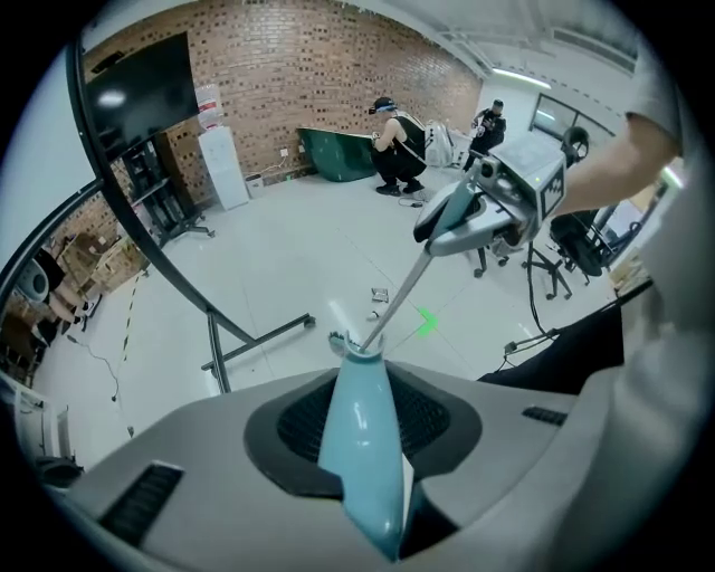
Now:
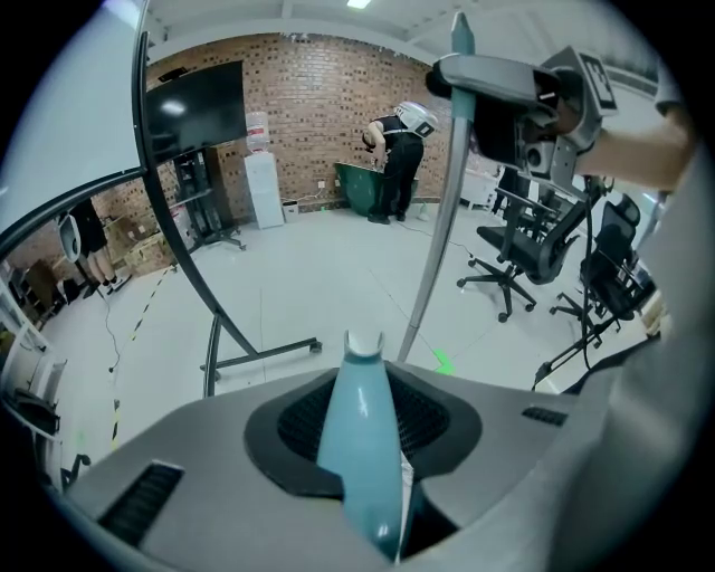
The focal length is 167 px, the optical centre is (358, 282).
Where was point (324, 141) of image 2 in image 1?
[283, 106]
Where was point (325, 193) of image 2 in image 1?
[289, 161]
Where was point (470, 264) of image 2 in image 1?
hidden
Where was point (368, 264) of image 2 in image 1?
[345, 232]
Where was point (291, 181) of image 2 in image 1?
[251, 153]
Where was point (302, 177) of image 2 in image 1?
[262, 147]
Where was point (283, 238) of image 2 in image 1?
[252, 216]
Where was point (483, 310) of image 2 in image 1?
[460, 267]
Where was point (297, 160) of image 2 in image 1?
[256, 130]
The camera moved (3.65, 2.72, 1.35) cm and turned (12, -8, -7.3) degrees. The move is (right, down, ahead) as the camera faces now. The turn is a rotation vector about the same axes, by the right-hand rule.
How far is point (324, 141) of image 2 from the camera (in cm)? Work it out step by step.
In image 1: (283, 106)
Lens distortion: too large to triangulate
Depth by eye ≈ 168.8 cm
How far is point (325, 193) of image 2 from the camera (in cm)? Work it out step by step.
In image 1: (289, 161)
Lens distortion: too large to triangulate
Depth by eye ≈ 213.0 cm
